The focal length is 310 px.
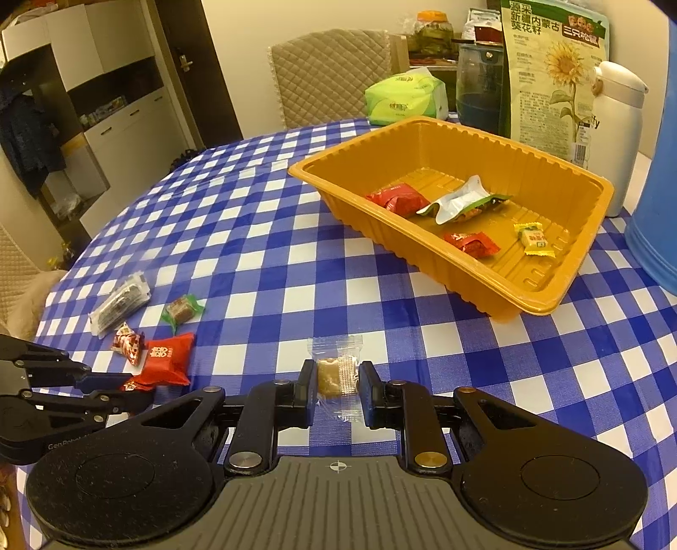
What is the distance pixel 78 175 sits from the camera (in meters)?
1.626

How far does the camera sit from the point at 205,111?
2.642 metres

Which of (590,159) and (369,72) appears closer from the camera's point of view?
(590,159)

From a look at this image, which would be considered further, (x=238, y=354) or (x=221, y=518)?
(x=238, y=354)

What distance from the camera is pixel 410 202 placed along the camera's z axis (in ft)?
0.988

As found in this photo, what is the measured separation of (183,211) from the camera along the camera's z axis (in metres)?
0.437

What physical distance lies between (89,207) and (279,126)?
146.5cm

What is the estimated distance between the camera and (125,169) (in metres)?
1.929

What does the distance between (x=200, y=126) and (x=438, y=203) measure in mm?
3354

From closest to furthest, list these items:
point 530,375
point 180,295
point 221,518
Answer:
1. point 221,518
2. point 530,375
3. point 180,295

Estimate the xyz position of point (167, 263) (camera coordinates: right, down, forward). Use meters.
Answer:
(-0.206, -0.035, 0.346)

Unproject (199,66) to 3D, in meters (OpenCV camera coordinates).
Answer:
(-1.329, -2.185, 2.279)

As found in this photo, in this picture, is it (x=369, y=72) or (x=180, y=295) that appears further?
(x=369, y=72)

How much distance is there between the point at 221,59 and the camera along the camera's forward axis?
1061 millimetres

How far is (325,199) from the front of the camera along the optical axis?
31.5 cm

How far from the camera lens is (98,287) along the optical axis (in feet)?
1.151

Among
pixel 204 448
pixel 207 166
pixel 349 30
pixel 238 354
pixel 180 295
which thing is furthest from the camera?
pixel 349 30

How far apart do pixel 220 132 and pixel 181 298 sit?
126.48 inches

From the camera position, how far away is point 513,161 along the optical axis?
11.40 inches

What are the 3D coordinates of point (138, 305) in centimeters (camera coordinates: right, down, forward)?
(-21.8, 1.5, 29.9)

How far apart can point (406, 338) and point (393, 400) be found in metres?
0.138

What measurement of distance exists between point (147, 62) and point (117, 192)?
143.4 centimetres

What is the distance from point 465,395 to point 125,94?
3.219 metres
